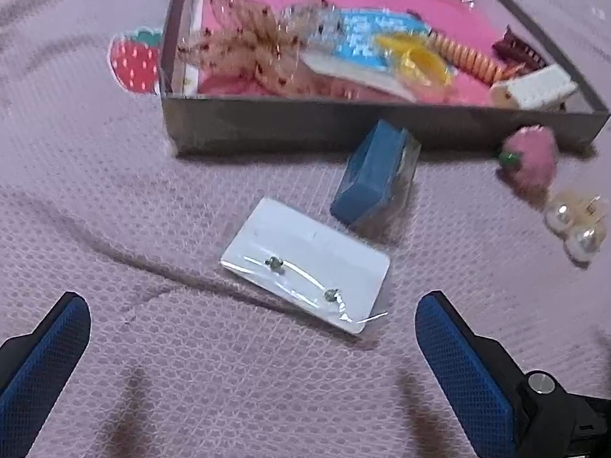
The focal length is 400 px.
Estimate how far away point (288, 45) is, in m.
0.231
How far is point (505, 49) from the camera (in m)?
0.270
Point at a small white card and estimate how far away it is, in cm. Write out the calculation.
Location: (281, 250)
Edge pixels: (240, 230), (376, 298)
Span in the image = sqrt((376 - 240)^2 + (298 - 230)^2) = 152 px
Real span ≈ 6.3 cm
Distance from the camera = focal length * real span / span in the image = 400 * 6.3 / 152 = 16.6 cm
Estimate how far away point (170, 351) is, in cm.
14.6
